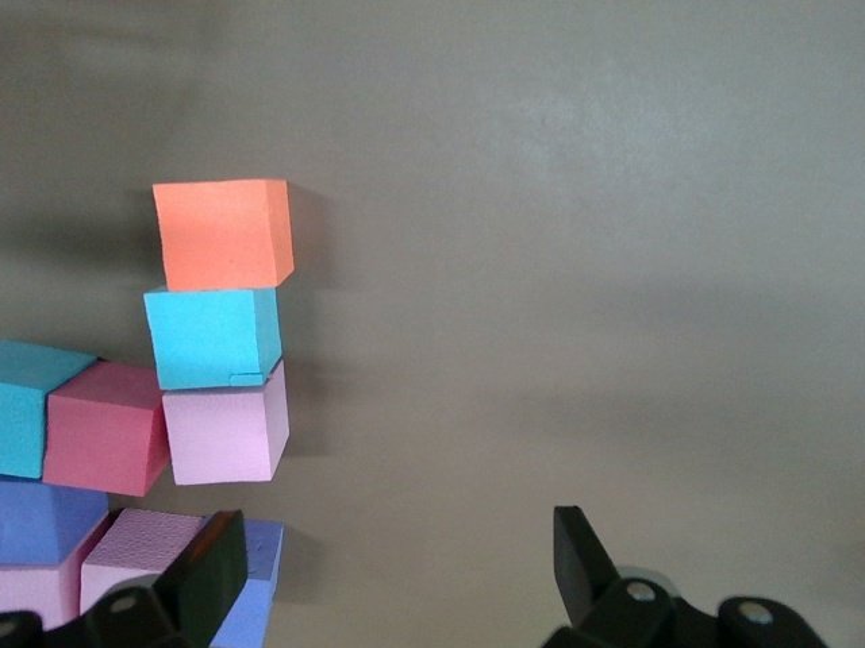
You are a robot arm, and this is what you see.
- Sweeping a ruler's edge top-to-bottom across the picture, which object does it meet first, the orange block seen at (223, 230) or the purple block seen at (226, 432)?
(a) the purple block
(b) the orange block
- b
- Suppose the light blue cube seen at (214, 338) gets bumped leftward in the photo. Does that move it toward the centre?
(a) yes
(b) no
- b
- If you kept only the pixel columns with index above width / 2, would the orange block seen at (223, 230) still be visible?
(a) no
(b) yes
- a
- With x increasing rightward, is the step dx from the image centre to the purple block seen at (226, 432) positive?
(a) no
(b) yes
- a
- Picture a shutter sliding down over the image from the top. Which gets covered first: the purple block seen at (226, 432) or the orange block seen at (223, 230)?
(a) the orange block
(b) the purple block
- a
